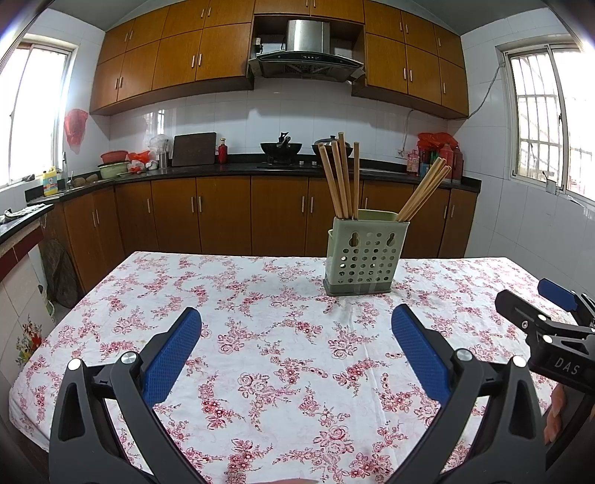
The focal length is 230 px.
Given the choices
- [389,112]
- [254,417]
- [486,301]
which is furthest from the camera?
[389,112]

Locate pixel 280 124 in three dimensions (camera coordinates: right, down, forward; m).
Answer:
(-0.142, -1.041, 1.850)

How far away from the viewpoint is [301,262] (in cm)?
51.6

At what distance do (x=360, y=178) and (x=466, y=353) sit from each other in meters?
1.563

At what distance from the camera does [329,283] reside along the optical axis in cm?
40.4

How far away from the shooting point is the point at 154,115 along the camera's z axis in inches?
66.95

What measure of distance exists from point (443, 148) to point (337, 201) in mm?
1991

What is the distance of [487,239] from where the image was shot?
149.6 cm

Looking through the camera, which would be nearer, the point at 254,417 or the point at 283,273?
the point at 254,417

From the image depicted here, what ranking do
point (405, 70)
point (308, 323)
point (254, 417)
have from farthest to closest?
point (405, 70)
point (308, 323)
point (254, 417)

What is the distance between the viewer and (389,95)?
157.6cm

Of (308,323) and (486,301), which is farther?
(486,301)

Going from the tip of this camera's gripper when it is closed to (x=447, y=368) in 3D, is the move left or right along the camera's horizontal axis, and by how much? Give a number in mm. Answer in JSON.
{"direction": "right", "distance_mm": 55}

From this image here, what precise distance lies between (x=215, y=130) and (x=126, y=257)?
4.543 ft

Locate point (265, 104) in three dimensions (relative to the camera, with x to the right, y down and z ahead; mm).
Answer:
(-282, -1231, 1775)

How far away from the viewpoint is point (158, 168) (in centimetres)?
177.1

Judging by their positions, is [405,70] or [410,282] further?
[405,70]

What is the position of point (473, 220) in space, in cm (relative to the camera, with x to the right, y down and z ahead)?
(165.0, -19.9, 167.1)

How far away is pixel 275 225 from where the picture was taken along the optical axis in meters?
1.583

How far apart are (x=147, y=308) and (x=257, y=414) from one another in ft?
0.848

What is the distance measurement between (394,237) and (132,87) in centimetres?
225.2

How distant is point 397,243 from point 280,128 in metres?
1.826

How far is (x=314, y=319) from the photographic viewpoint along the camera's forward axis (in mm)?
342

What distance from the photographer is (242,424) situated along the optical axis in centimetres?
17.1

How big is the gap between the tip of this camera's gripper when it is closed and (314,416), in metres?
0.157

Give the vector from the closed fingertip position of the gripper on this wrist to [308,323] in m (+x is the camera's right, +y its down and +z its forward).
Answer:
(0.018, 0.088, 0.202)

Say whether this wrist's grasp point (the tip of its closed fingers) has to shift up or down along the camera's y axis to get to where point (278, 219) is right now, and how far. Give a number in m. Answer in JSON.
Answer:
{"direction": "up", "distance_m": 0.189}
